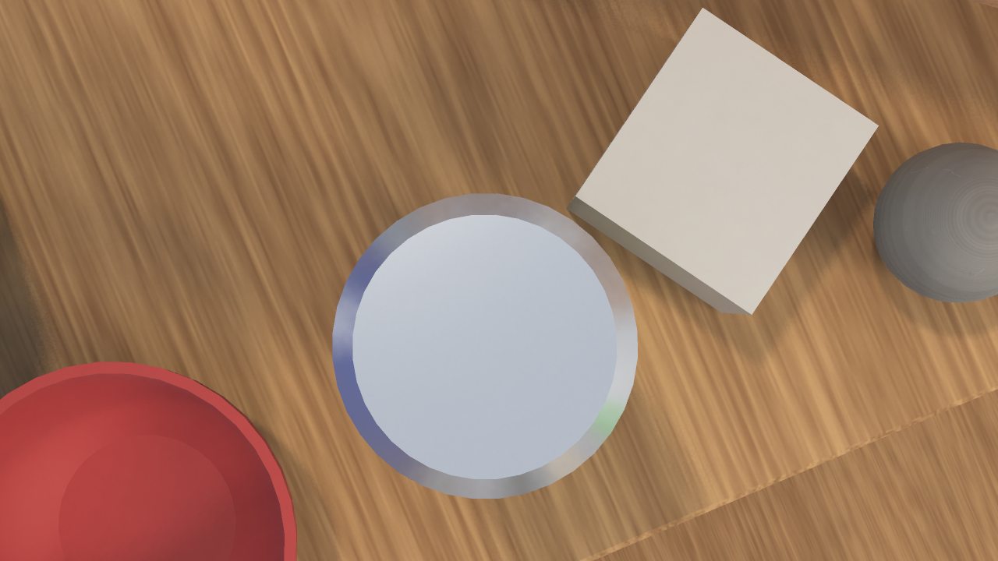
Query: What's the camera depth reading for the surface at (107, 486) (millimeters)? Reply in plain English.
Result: The surface at (107, 486) appears at a camera distance of 324 millimetres.
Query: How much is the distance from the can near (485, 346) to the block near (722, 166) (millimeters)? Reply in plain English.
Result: distance from the can near (485, 346) to the block near (722, 166) is roughly 118 millimetres
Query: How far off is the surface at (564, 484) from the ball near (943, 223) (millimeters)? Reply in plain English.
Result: Between the ball near (943, 223) and the surface at (564, 484), the distance is 124 millimetres.
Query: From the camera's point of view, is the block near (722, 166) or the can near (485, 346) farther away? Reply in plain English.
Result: When the can near (485, 346) and the block near (722, 166) are compared by camera distance, the farther is the block.
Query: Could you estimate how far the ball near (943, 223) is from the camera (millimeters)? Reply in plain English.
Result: Measured from the camera, the ball near (943, 223) is 289 millimetres away.
